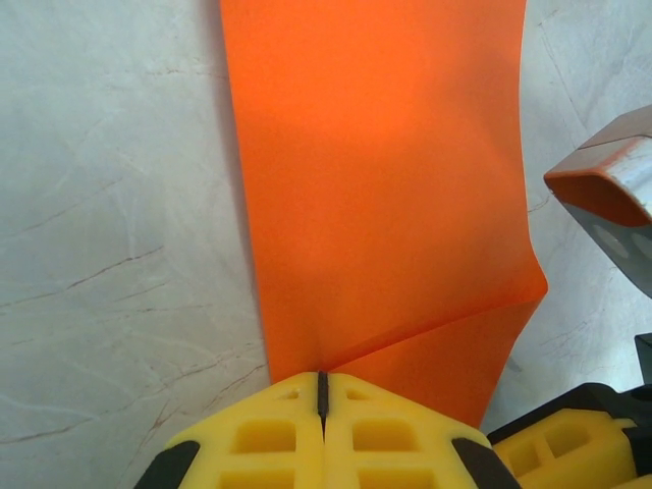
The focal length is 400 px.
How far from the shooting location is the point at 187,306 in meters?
0.08

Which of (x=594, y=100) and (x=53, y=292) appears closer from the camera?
(x=53, y=292)

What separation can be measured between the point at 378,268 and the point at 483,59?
72mm

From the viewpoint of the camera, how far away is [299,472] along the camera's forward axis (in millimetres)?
56

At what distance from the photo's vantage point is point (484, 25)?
11.9cm

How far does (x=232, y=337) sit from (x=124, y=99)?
0.05m

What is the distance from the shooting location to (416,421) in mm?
68

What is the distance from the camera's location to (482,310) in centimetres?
12.7

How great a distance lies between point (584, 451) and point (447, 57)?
0.348 feet

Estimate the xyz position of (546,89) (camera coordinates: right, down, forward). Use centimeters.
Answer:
(7.8, -5.4, 13.6)

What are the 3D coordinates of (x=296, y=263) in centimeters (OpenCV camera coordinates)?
(-0.5, 0.4, 9.2)

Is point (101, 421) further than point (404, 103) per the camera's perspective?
No

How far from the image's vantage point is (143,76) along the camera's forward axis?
2.91 inches

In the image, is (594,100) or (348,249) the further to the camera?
(594,100)

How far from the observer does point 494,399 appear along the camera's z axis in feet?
0.43

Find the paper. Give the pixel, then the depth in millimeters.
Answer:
(377, 182), 103 millimeters

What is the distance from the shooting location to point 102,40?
70mm

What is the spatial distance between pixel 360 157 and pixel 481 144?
4.6 centimetres
